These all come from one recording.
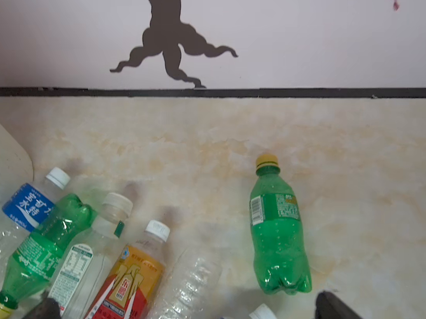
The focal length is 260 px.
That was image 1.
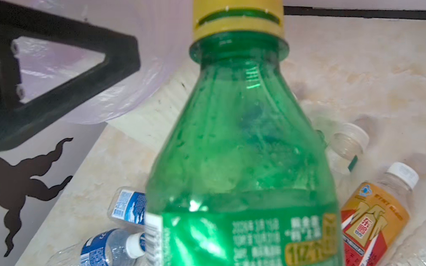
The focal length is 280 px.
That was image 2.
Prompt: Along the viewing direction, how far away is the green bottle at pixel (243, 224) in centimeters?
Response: roughly 6.0 cm

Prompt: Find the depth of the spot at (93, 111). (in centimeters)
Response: roughly 31.1 cm

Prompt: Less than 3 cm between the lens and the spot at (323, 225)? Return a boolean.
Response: false

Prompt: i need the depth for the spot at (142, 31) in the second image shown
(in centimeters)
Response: roughly 26.6 cm

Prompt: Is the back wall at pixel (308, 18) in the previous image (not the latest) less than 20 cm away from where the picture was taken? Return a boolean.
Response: false

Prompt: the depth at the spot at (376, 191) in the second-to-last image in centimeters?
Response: roughly 38.3 cm

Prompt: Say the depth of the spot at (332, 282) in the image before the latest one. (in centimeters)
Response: roughly 32.9 cm

